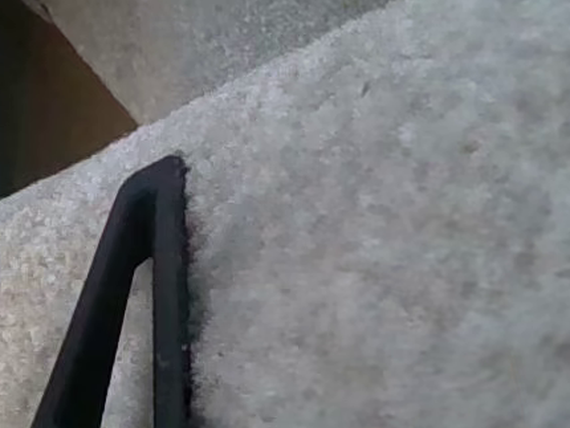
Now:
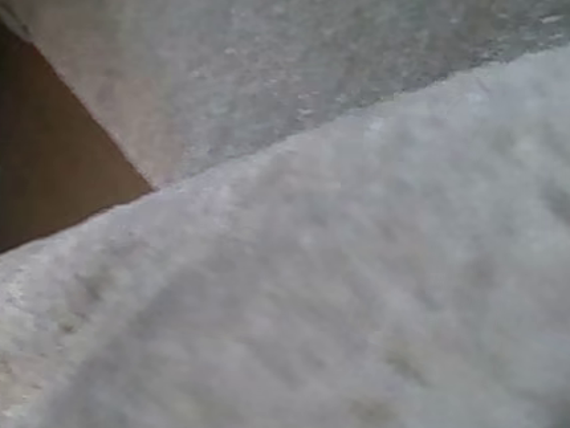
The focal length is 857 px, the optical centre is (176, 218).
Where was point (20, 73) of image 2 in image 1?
[42, 55]
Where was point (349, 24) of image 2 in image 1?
out of view
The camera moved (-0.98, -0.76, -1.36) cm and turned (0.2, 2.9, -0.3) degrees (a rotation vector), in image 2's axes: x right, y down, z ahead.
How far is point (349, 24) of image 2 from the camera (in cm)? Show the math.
Match in image 1: out of view, so can't triangulate
Estimated depth ≈ 27.1 cm
